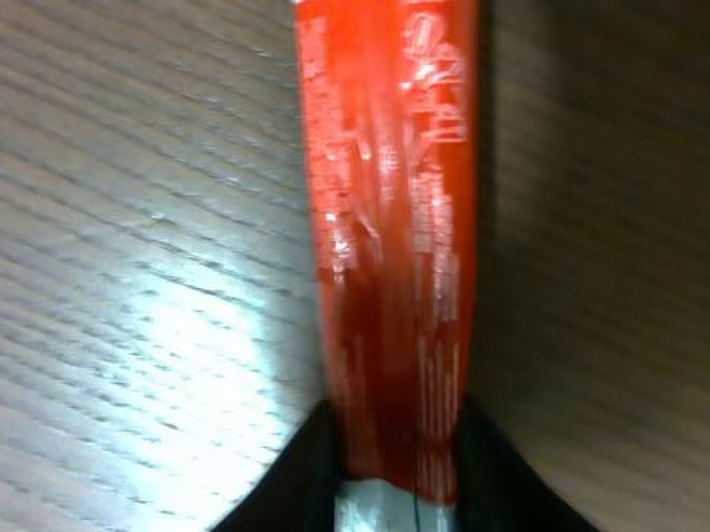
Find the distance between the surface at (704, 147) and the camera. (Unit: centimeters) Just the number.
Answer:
8.3
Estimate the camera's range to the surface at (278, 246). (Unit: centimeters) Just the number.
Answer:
9.1
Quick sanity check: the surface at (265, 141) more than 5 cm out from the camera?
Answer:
yes
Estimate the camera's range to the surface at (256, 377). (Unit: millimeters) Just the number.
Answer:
97
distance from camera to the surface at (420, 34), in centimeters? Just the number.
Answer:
7.0
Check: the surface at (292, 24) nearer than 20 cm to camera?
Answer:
yes
